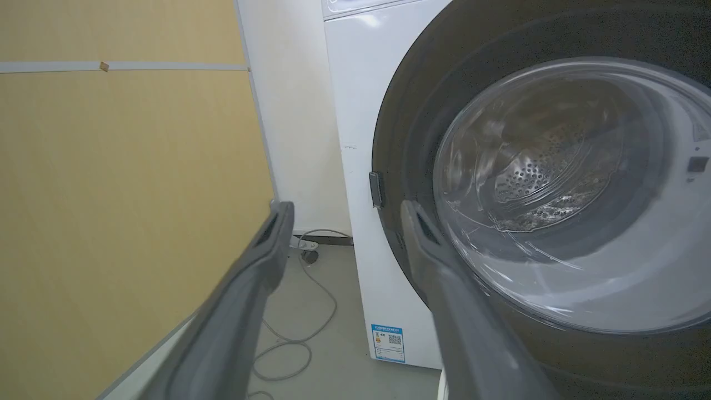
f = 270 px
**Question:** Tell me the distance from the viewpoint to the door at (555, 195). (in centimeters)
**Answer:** 43.2

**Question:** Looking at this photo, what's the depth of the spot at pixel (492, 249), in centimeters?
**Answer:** 48.1

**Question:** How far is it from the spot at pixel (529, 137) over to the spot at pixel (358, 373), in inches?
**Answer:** 24.9

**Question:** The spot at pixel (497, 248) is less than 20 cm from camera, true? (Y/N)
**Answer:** N

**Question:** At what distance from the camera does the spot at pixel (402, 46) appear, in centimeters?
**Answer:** 38.5

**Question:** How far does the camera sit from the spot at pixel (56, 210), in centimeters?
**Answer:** 53.1

